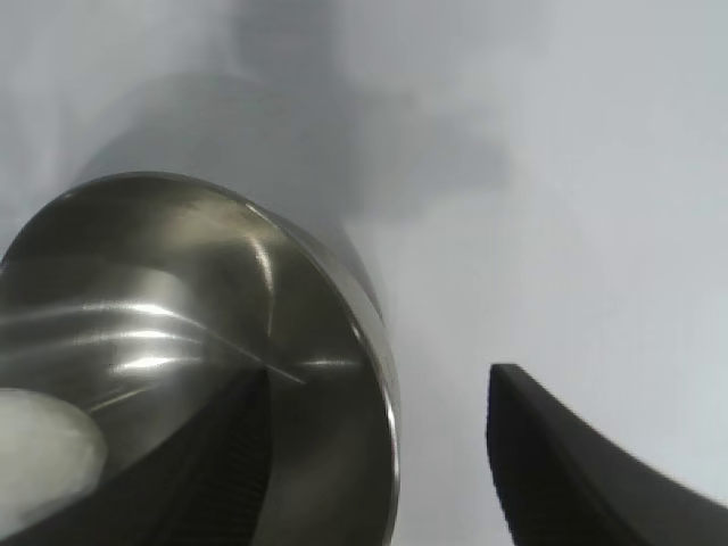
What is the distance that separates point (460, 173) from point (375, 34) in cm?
8.0

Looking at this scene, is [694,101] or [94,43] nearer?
[694,101]

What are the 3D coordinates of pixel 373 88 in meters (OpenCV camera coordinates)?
(0.003, -0.085, 0.288)

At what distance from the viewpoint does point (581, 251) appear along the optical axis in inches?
10.55

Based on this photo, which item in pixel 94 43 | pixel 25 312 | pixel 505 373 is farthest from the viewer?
pixel 94 43

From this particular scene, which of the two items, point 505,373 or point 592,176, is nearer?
point 505,373

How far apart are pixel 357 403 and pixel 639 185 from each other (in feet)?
0.545

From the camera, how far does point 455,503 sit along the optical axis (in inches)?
11.36

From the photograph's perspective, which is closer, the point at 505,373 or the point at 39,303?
the point at 505,373

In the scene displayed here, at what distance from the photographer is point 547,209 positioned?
10.66 inches

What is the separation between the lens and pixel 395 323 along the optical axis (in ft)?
0.956

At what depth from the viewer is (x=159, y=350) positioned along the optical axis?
0.303 m

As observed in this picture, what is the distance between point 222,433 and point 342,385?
20.8 centimetres

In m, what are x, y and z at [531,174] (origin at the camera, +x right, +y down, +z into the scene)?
(0.076, -0.040, 0.272)

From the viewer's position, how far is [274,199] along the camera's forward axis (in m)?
0.304

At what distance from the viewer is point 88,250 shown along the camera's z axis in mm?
259

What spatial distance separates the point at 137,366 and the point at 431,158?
18.0cm

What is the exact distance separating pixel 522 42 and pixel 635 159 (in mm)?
74

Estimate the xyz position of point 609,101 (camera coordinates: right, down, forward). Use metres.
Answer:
(0.107, -0.071, 0.262)

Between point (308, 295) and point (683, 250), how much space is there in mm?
174

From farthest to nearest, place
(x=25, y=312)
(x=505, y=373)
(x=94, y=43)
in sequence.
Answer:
(x=94, y=43) > (x=25, y=312) > (x=505, y=373)

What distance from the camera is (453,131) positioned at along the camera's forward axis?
0.280m

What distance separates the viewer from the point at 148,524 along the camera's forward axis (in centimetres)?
6.7
